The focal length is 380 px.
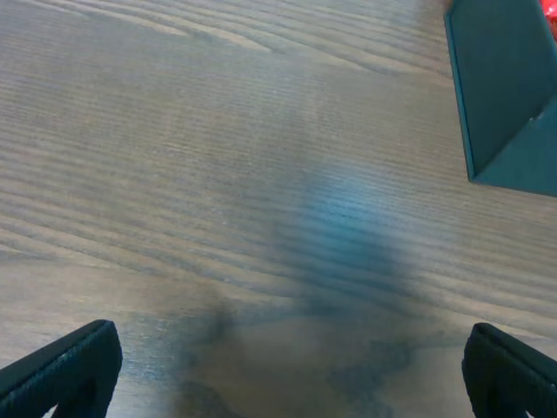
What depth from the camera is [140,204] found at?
20.4cm

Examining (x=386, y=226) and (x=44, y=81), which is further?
(x=44, y=81)

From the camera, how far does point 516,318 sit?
195 millimetres

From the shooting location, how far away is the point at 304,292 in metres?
0.19

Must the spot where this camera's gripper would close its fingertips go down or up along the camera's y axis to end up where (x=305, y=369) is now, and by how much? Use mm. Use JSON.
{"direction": "down", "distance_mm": 40}

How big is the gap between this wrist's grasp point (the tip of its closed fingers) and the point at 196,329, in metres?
0.09

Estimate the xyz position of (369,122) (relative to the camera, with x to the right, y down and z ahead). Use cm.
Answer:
(6.1, -5.8, 25.1)

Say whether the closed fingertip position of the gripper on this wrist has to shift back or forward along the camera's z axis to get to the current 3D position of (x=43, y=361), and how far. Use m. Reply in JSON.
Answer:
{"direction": "back", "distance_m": 0.024}

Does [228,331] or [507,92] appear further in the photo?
[507,92]

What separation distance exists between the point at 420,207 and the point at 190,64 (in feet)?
0.59

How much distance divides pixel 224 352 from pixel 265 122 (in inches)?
5.50

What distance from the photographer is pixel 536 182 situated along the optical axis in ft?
0.73

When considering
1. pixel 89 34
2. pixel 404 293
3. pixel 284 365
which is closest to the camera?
pixel 284 365

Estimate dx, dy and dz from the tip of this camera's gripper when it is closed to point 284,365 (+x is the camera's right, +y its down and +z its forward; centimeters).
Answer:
(0.1, 3.8, 7.7)

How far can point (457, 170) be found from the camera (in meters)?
0.24

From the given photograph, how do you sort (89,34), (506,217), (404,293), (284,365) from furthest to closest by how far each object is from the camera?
1. (89,34)
2. (506,217)
3. (404,293)
4. (284,365)

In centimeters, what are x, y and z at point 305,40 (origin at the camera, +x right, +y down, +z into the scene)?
(2.1, -12.8, 28.5)

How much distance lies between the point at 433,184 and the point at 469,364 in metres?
0.16

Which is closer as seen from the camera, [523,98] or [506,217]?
[523,98]

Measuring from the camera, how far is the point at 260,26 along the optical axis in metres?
0.29

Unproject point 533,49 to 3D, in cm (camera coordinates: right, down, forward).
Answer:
(13.5, -8.5, 19.5)

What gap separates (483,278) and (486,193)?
59mm

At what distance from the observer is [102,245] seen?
0.19 metres

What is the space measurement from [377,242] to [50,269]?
167 millimetres

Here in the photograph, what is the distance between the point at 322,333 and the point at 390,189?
0.318 feet

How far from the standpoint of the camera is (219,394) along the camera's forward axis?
0.538 ft

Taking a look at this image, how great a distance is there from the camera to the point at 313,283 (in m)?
0.19
